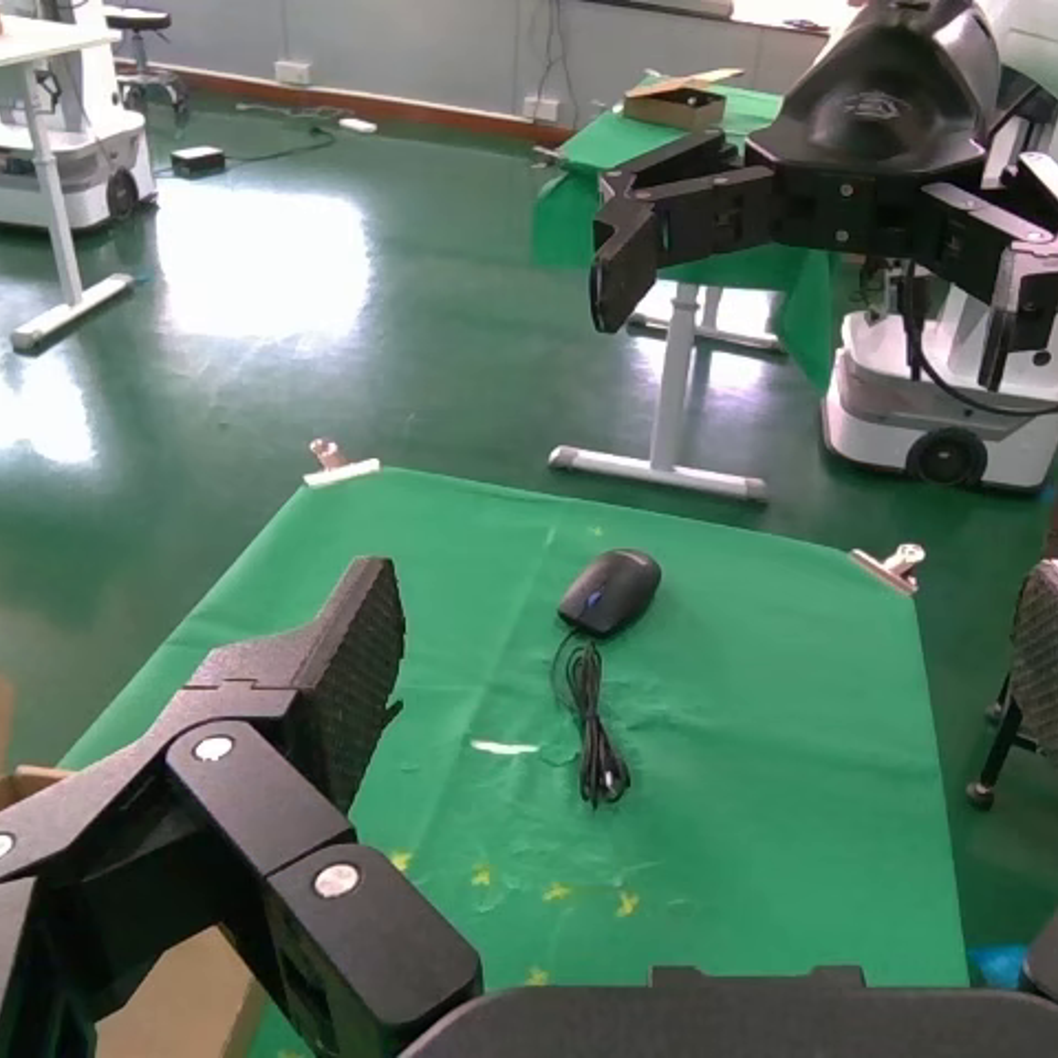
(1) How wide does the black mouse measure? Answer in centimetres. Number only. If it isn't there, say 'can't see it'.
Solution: 6.2
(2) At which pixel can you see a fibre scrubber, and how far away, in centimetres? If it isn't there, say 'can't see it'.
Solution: can't see it
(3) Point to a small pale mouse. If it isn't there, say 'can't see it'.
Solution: can't see it
